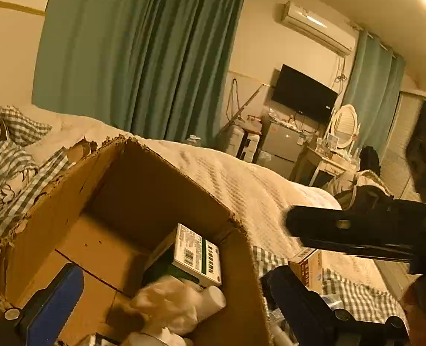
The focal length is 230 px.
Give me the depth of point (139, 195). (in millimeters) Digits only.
313

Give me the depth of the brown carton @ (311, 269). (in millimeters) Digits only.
356

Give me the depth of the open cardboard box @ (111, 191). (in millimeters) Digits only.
306

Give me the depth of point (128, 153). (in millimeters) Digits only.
289

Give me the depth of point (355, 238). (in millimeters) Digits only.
95

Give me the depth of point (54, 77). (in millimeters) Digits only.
918

